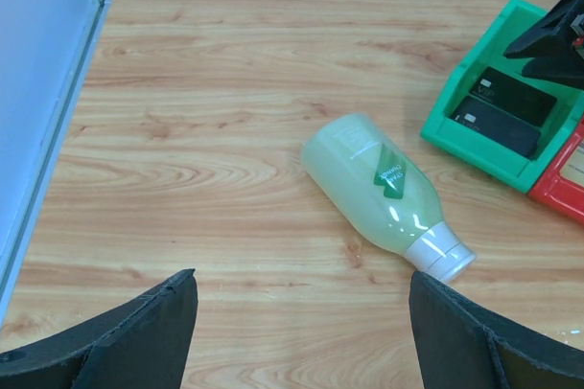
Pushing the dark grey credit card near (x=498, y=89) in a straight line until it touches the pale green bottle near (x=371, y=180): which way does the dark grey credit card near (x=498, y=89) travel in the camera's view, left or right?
left
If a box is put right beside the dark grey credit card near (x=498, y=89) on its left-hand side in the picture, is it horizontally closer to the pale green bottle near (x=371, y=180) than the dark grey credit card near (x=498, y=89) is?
yes
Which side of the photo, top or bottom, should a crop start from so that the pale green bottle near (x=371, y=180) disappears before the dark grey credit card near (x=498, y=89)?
bottom
